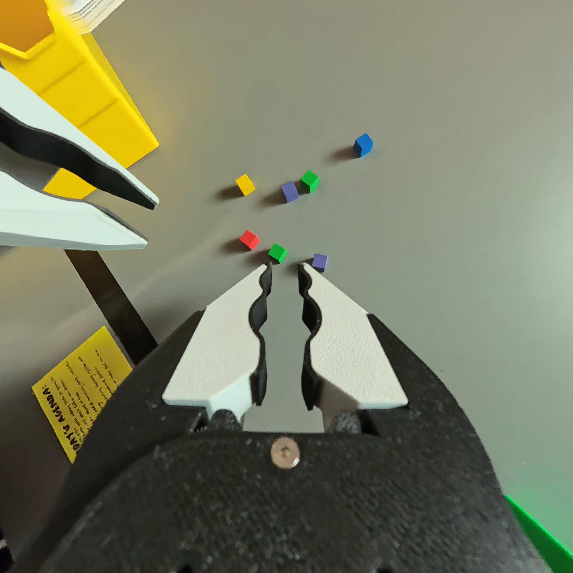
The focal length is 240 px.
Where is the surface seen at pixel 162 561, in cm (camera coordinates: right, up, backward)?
(-1.9, -4.3, -3.7)

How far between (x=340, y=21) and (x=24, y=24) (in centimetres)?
30.5

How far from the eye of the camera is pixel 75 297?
206 millimetres

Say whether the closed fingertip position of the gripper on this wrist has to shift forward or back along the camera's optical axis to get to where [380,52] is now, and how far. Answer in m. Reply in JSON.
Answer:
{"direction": "forward", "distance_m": 0.052}

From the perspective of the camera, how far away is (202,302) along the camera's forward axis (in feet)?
0.630

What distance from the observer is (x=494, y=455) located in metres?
0.152

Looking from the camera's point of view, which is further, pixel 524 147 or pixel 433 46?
pixel 433 46

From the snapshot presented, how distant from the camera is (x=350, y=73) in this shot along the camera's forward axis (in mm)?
205

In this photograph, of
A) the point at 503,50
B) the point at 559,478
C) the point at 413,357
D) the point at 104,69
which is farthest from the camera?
the point at 503,50

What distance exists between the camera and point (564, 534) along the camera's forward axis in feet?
0.466

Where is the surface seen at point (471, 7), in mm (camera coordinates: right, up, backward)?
(153, 232, -199)

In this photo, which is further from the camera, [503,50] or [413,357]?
[503,50]

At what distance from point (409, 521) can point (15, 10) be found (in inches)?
17.57

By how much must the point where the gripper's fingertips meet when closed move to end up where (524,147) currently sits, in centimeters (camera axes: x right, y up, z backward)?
(17.6, 8.8, -2.5)

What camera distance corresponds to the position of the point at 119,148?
0.649 feet

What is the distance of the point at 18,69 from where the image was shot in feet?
0.419

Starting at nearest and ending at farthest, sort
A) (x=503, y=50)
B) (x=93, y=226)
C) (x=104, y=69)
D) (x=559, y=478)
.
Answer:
1. (x=93, y=226)
2. (x=559, y=478)
3. (x=104, y=69)
4. (x=503, y=50)

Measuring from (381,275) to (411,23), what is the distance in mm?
220

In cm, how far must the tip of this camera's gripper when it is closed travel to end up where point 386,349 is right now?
8.8

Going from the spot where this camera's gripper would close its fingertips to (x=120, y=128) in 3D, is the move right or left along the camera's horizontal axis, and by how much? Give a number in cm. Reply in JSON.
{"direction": "left", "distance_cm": 12.7}

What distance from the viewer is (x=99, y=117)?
169 mm

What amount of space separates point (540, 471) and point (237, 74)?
37.4 centimetres

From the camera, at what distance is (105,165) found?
104 mm

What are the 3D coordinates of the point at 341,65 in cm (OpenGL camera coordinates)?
(4.8, 19.1, -20.7)

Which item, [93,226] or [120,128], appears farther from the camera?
[120,128]

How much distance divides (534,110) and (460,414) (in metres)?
0.249

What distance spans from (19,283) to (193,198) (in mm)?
175
